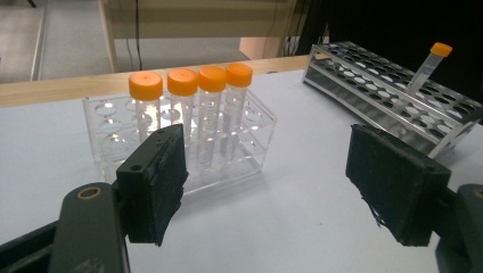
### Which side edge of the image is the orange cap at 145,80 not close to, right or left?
right

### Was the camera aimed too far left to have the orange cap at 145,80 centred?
no

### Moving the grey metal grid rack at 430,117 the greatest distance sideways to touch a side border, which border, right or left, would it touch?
left

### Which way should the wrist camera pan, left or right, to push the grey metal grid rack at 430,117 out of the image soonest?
left

